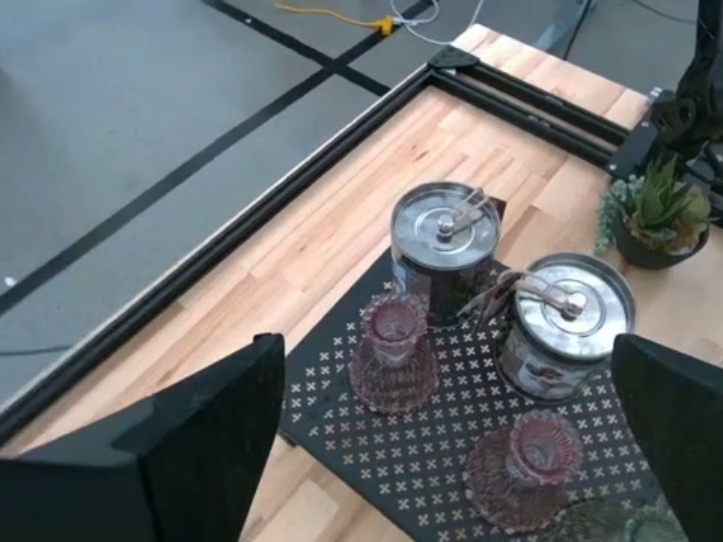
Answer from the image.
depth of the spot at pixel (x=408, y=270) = 33 cm
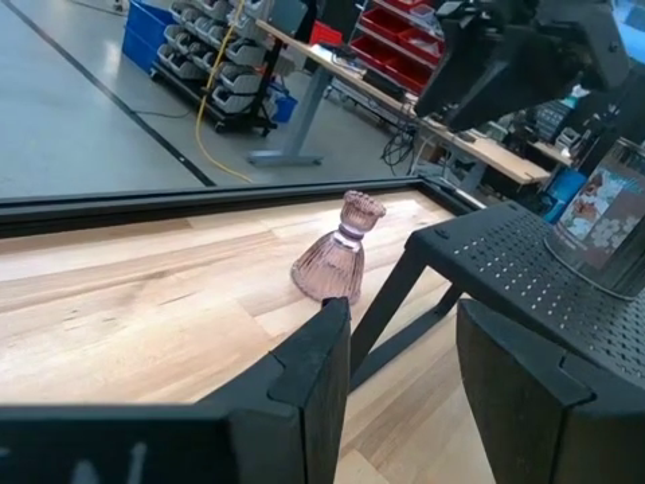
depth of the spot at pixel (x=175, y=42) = 328 cm
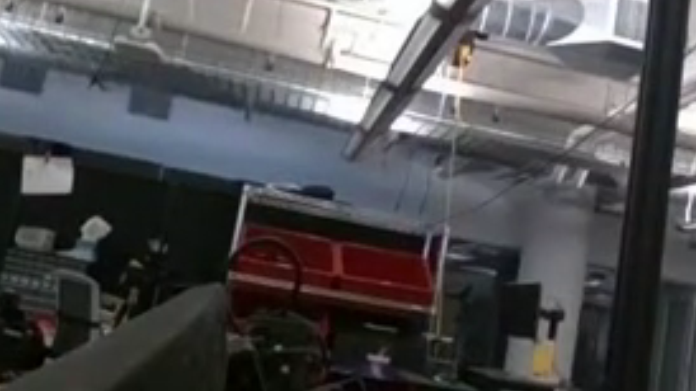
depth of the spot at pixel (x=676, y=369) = 535 cm
